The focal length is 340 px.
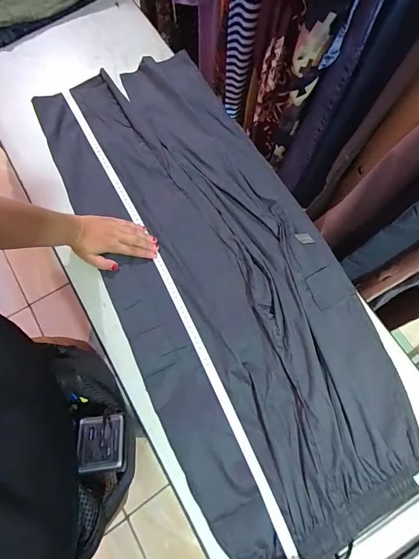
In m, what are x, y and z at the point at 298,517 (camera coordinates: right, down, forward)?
(0.135, 0.348, 0.548)

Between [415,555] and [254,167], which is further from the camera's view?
[254,167]

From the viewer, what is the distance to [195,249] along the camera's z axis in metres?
0.674

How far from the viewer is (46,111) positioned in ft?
2.430

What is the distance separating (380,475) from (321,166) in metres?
0.616

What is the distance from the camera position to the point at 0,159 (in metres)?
1.564

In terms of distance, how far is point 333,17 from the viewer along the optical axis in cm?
48.2

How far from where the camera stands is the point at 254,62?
0.775 metres

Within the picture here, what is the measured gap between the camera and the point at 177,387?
0.595 m

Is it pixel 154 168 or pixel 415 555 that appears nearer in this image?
pixel 415 555

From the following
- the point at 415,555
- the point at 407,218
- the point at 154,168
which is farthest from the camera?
the point at 154,168

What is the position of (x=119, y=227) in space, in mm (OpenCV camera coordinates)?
(-168, -104, 651)

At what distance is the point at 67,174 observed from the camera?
0.725 m

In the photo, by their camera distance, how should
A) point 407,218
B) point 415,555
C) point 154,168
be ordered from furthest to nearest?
point 154,168 → point 415,555 → point 407,218

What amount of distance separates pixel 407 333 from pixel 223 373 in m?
1.079

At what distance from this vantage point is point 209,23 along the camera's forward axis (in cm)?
93.9

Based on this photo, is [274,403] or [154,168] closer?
[274,403]

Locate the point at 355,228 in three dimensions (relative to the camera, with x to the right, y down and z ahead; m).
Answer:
(0.332, -0.120, 0.754)

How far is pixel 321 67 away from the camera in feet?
1.837

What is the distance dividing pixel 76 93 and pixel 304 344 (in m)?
0.722

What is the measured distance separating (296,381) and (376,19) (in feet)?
1.879

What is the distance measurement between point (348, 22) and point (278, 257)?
0.397 metres

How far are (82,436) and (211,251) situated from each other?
385 millimetres
